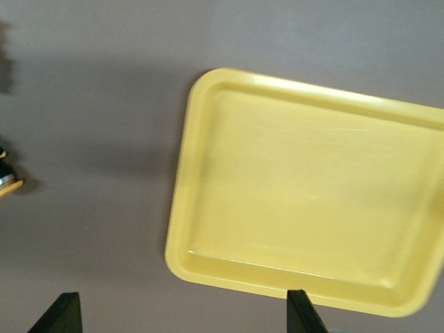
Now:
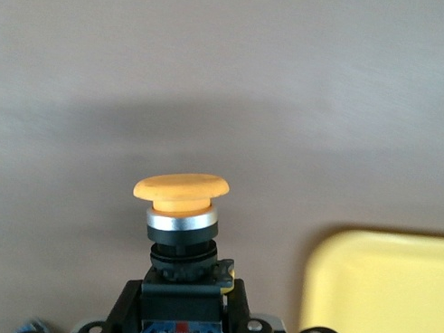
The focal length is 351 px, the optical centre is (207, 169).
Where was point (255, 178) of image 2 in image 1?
[160, 29]
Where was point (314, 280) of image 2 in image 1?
[191, 101]
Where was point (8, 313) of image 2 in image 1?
out of view
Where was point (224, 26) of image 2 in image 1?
out of view
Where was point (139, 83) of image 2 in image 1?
out of view
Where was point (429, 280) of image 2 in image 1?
[270, 114]
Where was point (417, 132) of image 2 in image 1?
[271, 6]
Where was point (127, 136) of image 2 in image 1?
out of view
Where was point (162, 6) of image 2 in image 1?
out of view
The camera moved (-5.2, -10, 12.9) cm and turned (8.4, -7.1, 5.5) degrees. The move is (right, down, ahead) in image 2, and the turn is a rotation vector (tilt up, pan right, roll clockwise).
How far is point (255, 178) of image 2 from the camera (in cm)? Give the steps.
Same point in image 1: (160, 29)
Lens distortion: small
With the camera's turn undone = (160, 29) rotated by (-8.4, 7.1, -5.5) degrees = (195, 90)
Shift in y = 90 − 178 = -88 px
Pixels from centre = 90 − 169 = -79 px
Depth = (focal length × move down − pixels from centre × move ahead) / shift = (351 × (-10) − (-79) × 12.9) / (-88) = (-3510 − (-1019.1)) / (-88) = -2490.9 / (-88) = 28.3 cm
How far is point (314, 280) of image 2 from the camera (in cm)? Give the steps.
Same point in image 1: (191, 101)
Lens distortion: small
With the camera's turn undone = (191, 101) rotated by (-8.4, 7.1, -5.5) degrees = (231, 153)
Shift in y = 153 − 280 = -127 px
Pixels from centre = 153 − 169 = -16 px
Depth = (focal length × move down − pixels from centre × move ahead) / shift = (351 × (-10) − (-16) × 12.9) / (-127) = (-3510 − (-206.4)) / (-127) = -3303.6 / (-127) = 26.0 cm
